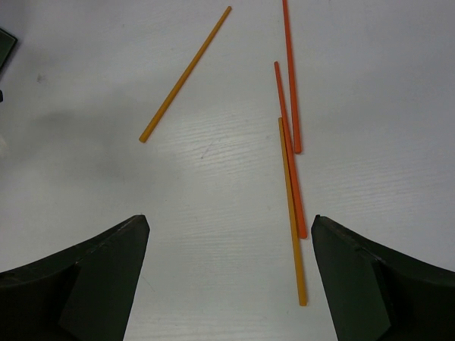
### For the orange chopstick at [296, 136], the stationary target, which direction must the yellow-orange chopstick at [153, 123] be moved horizontally in the image?
right

### Advancing 0.3 m: do the gripper fingertips stop short of the orange chopstick at [296, 136]?
no

